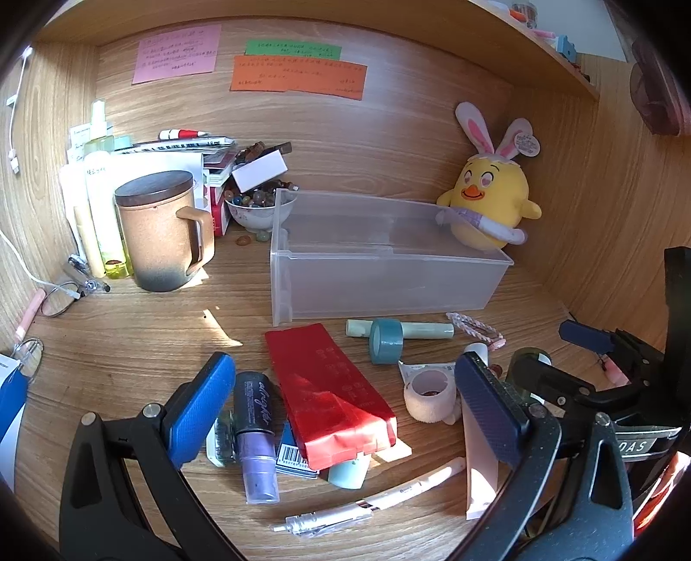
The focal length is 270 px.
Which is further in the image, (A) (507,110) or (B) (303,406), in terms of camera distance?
(A) (507,110)

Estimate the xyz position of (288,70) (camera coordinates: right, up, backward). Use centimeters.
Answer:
(-8.6, 32.1, -30.6)

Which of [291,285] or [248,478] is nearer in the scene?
[248,478]

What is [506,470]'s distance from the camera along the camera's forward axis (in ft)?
0.443

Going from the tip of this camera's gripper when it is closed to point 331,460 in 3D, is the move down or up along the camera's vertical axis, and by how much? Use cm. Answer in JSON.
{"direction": "down", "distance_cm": 6.4}

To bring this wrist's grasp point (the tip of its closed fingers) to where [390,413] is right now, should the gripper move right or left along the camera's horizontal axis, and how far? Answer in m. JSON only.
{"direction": "right", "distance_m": 0.027}

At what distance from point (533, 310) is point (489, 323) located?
0.363 ft

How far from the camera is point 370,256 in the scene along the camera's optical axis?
8.53 inches

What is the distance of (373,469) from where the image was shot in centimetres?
14.2

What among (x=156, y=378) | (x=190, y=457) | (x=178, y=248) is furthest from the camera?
(x=178, y=248)

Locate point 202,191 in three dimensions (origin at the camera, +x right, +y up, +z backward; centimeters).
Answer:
(-17.1, 10.7, -27.6)

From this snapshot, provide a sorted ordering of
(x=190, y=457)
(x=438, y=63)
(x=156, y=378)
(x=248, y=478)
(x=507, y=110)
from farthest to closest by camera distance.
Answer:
(x=507, y=110), (x=438, y=63), (x=156, y=378), (x=248, y=478), (x=190, y=457)

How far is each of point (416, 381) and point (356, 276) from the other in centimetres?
10.0

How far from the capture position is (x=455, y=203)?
430 mm

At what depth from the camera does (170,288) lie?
0.803 ft

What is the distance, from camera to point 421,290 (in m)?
0.256

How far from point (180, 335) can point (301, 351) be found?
11.7cm

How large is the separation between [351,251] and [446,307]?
154 millimetres

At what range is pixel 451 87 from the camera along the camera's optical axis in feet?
1.193

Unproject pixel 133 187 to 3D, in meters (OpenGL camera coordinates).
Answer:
(-0.212, 0.093, -0.192)

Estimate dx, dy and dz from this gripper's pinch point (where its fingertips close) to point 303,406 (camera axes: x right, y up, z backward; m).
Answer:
(-0.023, -0.038, -0.008)

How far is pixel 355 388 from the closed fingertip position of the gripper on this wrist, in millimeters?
43

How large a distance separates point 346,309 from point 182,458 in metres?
0.204

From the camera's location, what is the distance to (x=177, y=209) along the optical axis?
8.28 inches

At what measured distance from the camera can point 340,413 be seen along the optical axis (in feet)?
0.441

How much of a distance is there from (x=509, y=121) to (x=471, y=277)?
16.63 inches

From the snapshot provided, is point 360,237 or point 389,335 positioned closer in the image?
point 389,335
